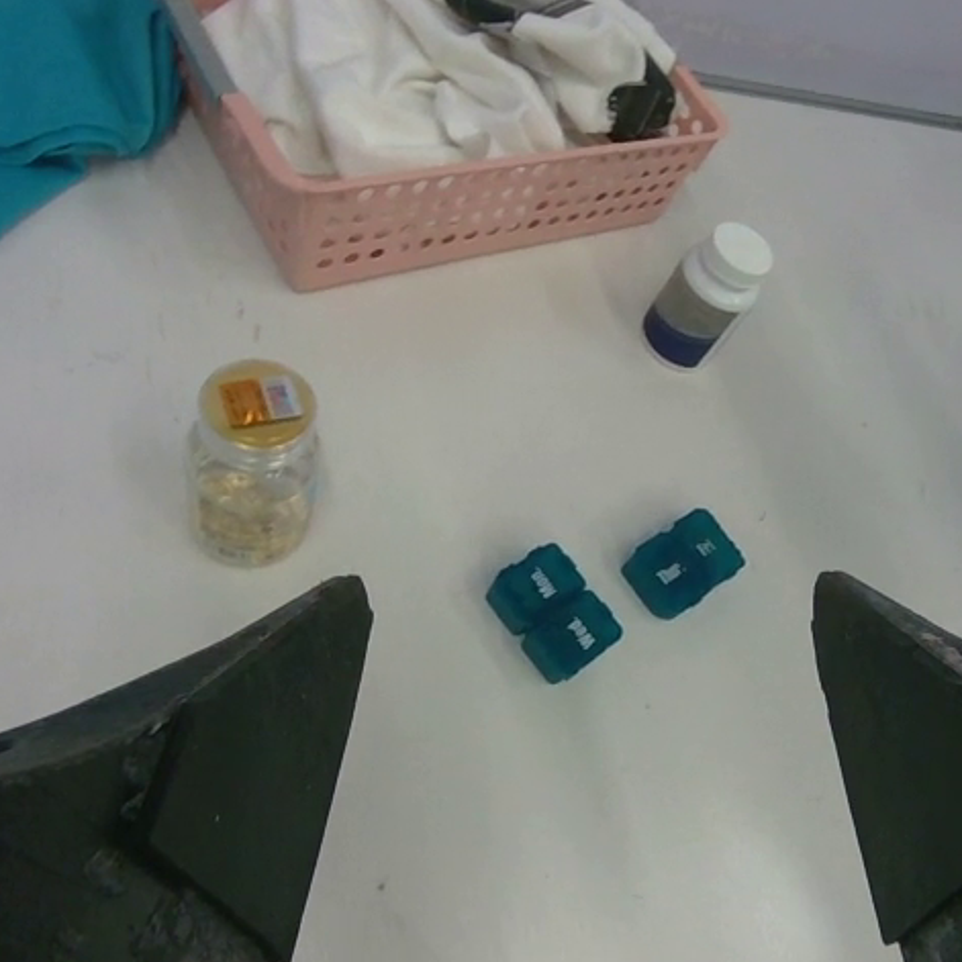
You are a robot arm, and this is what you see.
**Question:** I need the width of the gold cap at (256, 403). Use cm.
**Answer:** Looks like 3.9 cm.

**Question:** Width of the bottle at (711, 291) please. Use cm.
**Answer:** Approximately 4.4 cm.

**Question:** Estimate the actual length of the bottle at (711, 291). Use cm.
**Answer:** I'd put the bottle at (711, 291) at 9.1 cm.

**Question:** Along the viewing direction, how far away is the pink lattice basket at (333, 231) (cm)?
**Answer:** Somewhere near 39.2 cm.

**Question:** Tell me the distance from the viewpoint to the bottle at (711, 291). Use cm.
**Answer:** I'd estimate 45.0 cm.

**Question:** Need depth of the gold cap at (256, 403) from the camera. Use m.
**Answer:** Roughly 0.283 m.

